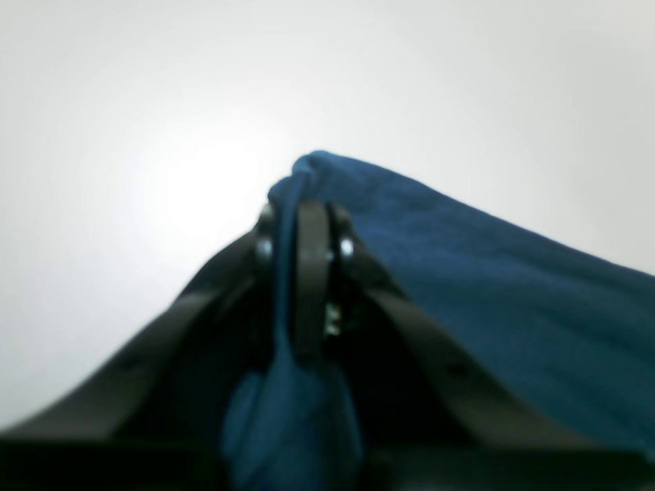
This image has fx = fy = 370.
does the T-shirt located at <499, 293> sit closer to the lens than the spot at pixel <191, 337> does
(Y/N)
N
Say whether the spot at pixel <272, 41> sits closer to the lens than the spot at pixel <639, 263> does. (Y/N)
Y
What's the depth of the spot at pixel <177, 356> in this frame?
In camera coordinates, the spot at pixel <177, 356> has a depth of 63 millimeters.
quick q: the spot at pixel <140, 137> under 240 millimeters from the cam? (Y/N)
Y
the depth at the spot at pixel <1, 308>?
The camera's distance to the spot at pixel <1, 308> comes out to 91 millimeters.
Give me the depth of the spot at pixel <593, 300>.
The spot at pixel <593, 300> has a depth from the camera of 166 millimeters.
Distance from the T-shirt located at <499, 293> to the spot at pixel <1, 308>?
The straight-line distance between the spot at pixel <1, 308> and the T-shirt located at <499, 293> is 168 millimeters.
